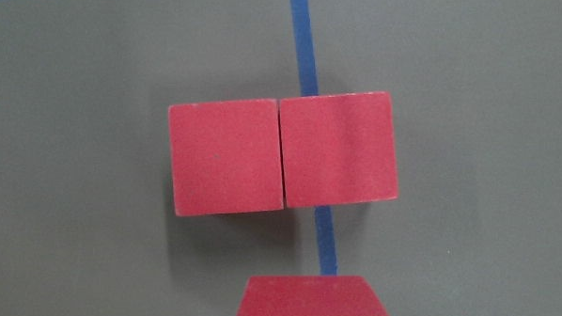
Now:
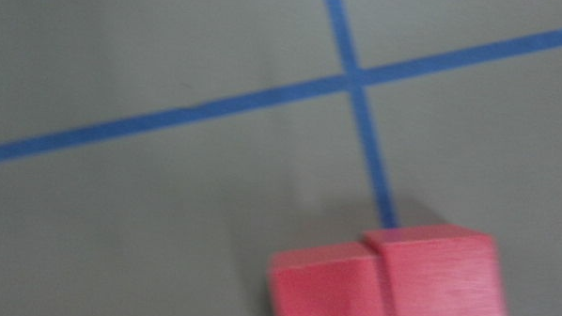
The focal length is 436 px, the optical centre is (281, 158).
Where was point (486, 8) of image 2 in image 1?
out of view
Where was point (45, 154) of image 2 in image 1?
out of view
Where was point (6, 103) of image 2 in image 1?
out of view
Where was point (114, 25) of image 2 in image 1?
out of view
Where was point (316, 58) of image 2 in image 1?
out of view
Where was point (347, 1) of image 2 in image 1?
out of view
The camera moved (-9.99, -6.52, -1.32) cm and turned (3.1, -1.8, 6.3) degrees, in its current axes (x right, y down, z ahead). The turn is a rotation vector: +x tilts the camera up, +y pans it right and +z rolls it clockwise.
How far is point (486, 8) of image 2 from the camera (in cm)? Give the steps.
Match in image 1: out of view, so can't triangulate
Depth ≈ 26.7 cm
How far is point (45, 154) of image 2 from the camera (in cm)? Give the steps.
Match in image 1: out of view, so can't triangulate
Depth ≈ 27.4 cm
